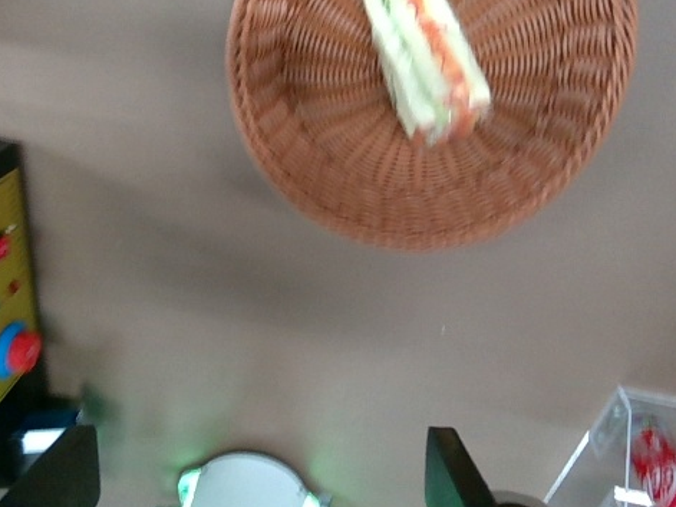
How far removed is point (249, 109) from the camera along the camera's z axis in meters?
0.433

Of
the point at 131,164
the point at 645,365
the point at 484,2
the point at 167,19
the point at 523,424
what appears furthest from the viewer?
the point at 523,424

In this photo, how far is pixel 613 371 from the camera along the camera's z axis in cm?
60.5

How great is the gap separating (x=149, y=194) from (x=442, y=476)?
47.0cm

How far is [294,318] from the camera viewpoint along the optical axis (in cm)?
59.8

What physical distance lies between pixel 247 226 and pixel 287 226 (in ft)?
0.132

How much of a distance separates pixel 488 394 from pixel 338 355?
175 millimetres

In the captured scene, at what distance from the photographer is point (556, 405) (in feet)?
2.080

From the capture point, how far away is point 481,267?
554mm

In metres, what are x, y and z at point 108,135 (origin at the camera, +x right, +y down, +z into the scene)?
(-0.215, -0.110, 0.508)

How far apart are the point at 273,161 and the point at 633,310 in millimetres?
388

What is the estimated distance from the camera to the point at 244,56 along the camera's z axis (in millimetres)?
415

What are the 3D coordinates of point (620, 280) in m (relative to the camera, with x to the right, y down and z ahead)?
(0.272, 0.026, 0.551)

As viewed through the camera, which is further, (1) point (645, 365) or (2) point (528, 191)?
(1) point (645, 365)

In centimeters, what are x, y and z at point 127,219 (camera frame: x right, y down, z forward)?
(-21.3, -3.5, 55.0)

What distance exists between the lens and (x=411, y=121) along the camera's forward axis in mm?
371

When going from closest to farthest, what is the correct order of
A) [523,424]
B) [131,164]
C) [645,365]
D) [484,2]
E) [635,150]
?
[484,2] → [635,150] → [131,164] → [645,365] → [523,424]

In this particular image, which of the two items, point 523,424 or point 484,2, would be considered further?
point 523,424

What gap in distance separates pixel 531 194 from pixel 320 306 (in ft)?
0.789

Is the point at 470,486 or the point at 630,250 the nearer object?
the point at 470,486

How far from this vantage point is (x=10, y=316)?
1.780 feet

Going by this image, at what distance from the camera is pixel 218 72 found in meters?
0.475

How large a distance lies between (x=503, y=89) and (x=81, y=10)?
1.170ft
